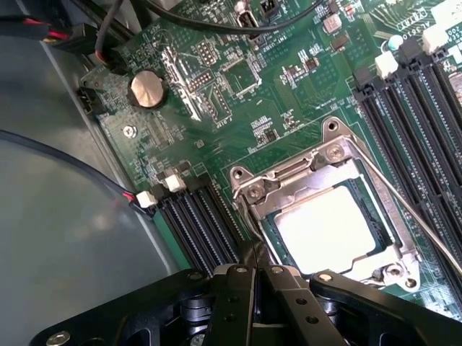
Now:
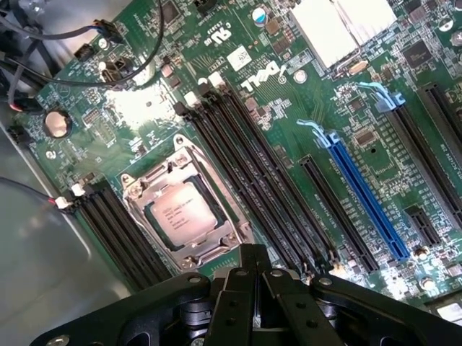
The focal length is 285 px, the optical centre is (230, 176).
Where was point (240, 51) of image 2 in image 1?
[454, 2]
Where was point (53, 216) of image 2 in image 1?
[126, 216]
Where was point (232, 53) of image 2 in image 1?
[441, 4]
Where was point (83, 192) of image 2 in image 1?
[181, 187]
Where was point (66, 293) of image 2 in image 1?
hidden
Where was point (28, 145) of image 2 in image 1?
[98, 116]
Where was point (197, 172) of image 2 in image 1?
[358, 174]
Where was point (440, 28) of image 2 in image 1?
out of view
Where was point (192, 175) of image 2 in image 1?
[350, 177]
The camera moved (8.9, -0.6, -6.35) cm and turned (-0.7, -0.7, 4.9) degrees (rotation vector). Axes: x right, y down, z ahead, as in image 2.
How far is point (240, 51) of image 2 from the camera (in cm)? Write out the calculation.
Same point in image 1: (454, 2)
Lens distortion: small
With the camera's turn undone = (454, 2) rotated by (0.7, 0.7, -4.9) degrees = (445, -24)
Disparity in x = 445 - 240 = 205 px
Pixels from centre = 445 - 230 = 215 px
Depth = (focal length * move right - pixels from centre * move ahead) / disparity = (285 * 8.9 - 215 * (-6.35)) / 205 = (2536.5 - (-1365.25)) / 205 = 3901.75 / 205 = 19.0 cm
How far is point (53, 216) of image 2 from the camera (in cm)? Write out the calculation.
Same point in image 1: (126, 216)
Lens distortion: small
With the camera's turn undone = (126, 216) rotated by (0.7, 0.7, -4.9) degrees = (134, 221)
Disparity in x = 134 - 53 = 81 px
Pixels from centre = 134 - 230 = -96 px
Depth = (focal length * move right - pixels from centre * move ahead) / disparity = (285 * 8.9 - (-96) * (-6.35)) / 81 = (2536.5 - 609.6) / 81 = 1926.9 / 81 = 23.8 cm
